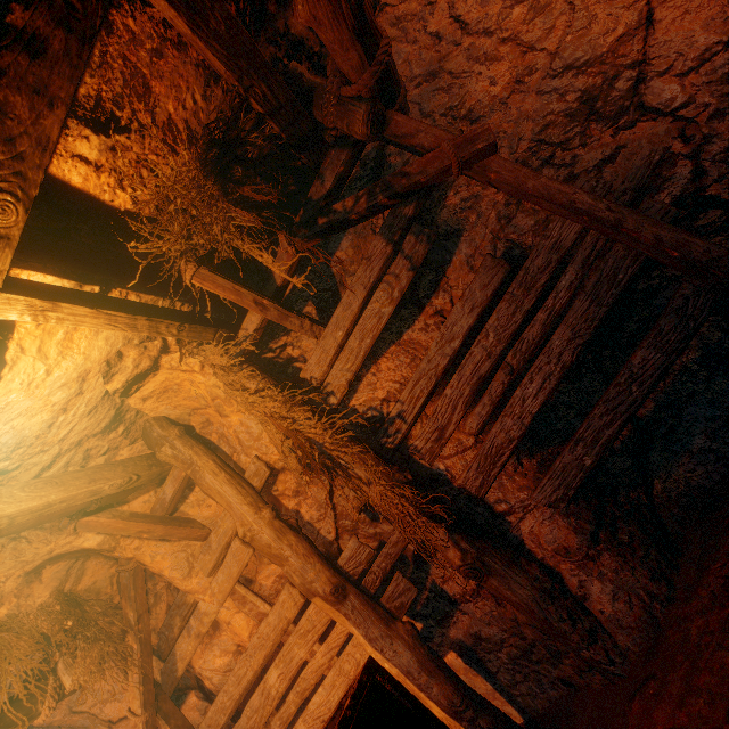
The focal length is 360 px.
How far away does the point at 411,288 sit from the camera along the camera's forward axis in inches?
147

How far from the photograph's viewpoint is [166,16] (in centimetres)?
204

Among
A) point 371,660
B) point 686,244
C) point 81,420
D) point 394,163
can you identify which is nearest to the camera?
point 371,660

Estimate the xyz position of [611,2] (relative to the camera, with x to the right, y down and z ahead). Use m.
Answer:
(2.05, -3.00, 3.02)

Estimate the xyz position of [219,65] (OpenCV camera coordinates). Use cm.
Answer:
(-92, -188, 230)

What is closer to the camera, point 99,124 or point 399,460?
point 99,124

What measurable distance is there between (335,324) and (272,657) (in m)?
3.60

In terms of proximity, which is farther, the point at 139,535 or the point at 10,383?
the point at 139,535

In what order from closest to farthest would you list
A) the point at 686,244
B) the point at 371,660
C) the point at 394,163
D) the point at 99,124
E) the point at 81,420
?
1. the point at 371,660
2. the point at 99,124
3. the point at 686,244
4. the point at 81,420
5. the point at 394,163

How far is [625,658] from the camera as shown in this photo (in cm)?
243

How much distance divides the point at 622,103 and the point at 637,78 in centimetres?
19

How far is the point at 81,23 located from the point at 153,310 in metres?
1.75

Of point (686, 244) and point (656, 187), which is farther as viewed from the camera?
point (656, 187)

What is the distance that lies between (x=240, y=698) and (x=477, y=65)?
22.1ft

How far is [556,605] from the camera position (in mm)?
2588

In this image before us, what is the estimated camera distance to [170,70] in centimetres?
241

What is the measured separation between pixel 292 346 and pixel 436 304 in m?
1.60

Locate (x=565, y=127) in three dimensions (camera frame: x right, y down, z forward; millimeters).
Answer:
(1744, -2060, 3162)

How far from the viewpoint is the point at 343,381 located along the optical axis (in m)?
3.50

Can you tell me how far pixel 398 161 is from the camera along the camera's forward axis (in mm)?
3713

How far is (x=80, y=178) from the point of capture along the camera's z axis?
2.21 metres

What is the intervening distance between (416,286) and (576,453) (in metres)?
2.06

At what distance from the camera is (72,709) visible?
15.3 feet
